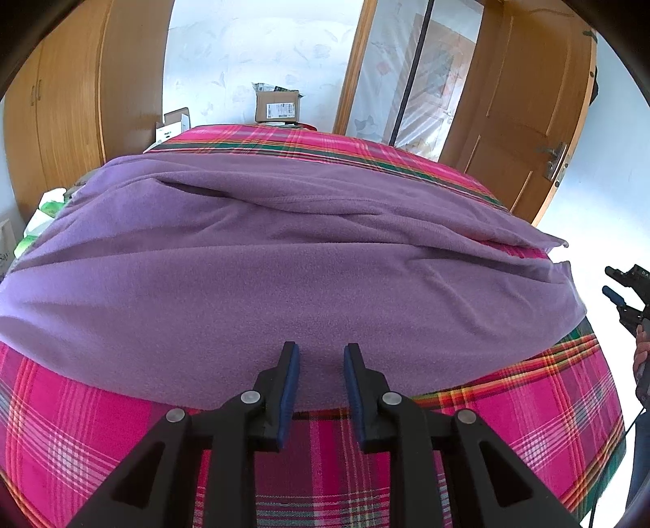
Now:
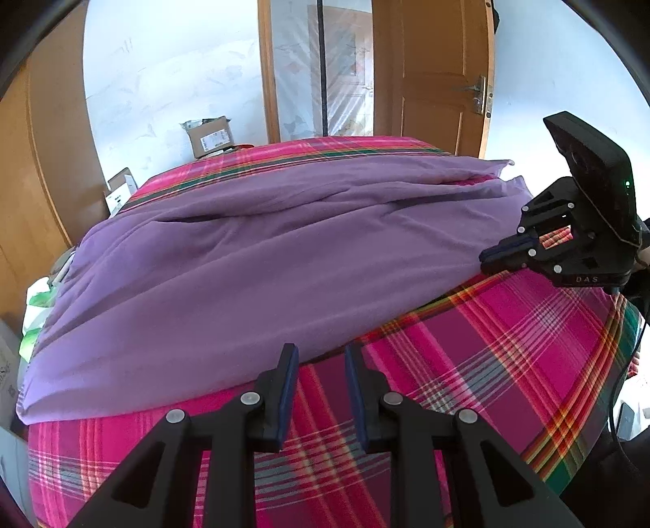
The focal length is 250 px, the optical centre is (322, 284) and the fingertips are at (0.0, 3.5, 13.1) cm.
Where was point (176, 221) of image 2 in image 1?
[173, 187]
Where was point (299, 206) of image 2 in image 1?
[315, 214]
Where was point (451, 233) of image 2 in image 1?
[477, 310]
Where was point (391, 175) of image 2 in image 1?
[437, 214]
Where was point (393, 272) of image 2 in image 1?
[390, 340]
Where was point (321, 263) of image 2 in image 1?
[311, 298]
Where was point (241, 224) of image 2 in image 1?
[243, 213]
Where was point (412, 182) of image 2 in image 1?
[457, 231]
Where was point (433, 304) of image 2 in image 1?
[418, 398]
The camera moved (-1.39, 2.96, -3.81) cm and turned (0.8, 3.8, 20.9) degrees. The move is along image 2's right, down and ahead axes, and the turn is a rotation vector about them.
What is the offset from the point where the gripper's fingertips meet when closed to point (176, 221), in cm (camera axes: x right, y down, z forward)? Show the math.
Match in image 1: (173, 187)
Lens distortion: too large to triangulate
Estimated depth ~ 19.6 cm
Right of the camera ~ -13.4 cm
Down from the camera ~ -5.8 cm
From the fingertips = (right, down, depth) - fingertips = (-13.4, -5.8, 19.6) - (0.0, 3.5, 13.1) = (-13.4, -9.3, 6.5) cm
If I closed now, would that point be between the fingertips? no
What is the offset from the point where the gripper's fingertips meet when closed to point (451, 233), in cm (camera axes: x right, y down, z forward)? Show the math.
Match in image 1: (477, 310)
Lens distortion: too large to triangulate
Estimated depth ~ 21.6 cm
Right of the camera ~ 12.6 cm
Down from the camera ~ -5.0 cm
From the fingertips = (right, down, depth) - fingertips = (12.6, -5.0, 21.6) - (0.0, 3.5, 13.1) = (12.6, -8.5, 8.5) cm
If I closed now, would that point be between the fingertips? no
